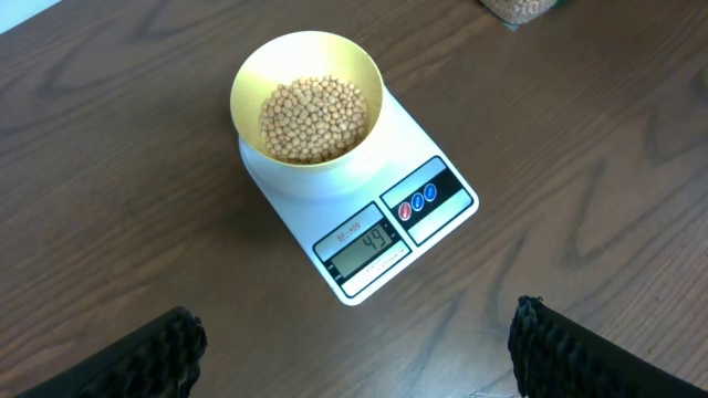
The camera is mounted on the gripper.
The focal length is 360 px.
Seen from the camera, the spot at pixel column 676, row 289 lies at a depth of 0.31 m.
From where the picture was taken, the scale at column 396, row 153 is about 0.33 m away.
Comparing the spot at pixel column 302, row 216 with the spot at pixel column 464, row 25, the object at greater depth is the spot at pixel column 464, row 25.
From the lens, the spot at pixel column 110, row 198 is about 0.34 m away.
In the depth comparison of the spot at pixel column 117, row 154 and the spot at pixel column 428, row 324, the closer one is the spot at pixel column 428, row 324.
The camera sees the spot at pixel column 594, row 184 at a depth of 0.34 m.
